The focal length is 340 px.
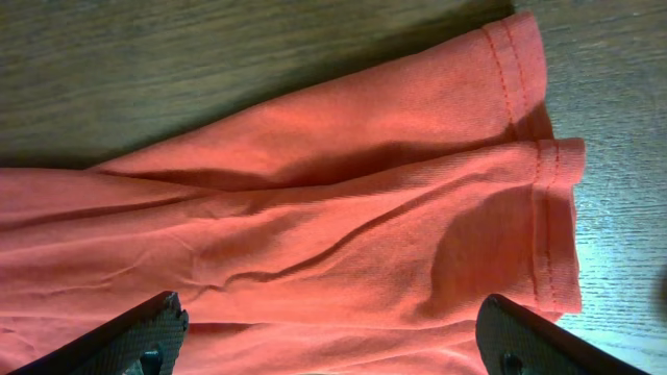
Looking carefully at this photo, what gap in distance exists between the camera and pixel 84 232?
0.177m

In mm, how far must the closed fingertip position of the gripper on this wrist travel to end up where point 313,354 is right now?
128

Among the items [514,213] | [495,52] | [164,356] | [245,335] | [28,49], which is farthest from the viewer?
[245,335]

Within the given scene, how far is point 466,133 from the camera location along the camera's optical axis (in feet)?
0.423

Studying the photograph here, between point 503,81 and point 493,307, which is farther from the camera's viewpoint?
point 503,81

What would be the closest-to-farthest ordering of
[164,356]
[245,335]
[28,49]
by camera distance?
1. [164,356]
2. [28,49]
3. [245,335]

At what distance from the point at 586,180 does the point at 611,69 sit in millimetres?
47

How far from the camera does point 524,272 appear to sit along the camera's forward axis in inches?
5.00

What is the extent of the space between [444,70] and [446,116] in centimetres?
1.7

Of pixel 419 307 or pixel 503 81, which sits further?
pixel 419 307

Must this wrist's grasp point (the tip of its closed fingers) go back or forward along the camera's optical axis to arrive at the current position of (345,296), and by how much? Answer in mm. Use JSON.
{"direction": "forward", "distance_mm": 64}

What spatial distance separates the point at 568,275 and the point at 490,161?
49 millimetres

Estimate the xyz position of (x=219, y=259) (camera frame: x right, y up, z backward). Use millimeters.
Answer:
(-54, -36, -165)

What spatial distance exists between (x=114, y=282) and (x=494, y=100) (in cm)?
21.2

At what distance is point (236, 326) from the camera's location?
19.9cm

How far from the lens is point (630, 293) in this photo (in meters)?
0.168

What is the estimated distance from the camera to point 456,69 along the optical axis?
0.397 ft

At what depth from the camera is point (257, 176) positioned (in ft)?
0.524

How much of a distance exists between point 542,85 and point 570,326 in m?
0.140

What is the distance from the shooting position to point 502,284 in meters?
0.131

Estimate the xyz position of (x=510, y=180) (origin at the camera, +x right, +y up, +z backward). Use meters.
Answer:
(0.070, 0.002, -0.131)

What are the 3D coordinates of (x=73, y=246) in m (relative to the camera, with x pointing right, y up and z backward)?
(-0.141, -0.033, -0.183)

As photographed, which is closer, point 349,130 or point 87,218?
point 349,130

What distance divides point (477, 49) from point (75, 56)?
0.579 ft

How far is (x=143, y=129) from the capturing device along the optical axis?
0.553 feet

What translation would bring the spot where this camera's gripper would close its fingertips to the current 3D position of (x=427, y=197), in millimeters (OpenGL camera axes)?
(41, 30, -48)

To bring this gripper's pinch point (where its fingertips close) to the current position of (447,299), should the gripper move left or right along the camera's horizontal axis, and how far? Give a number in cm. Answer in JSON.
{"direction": "right", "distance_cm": 5.1}
